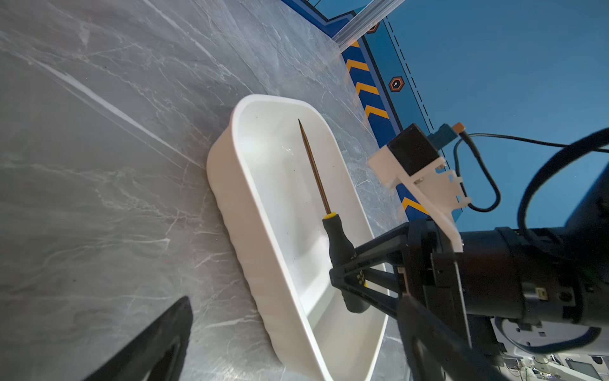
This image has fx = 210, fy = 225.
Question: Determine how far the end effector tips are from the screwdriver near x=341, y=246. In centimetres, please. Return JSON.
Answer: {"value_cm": 13.2}

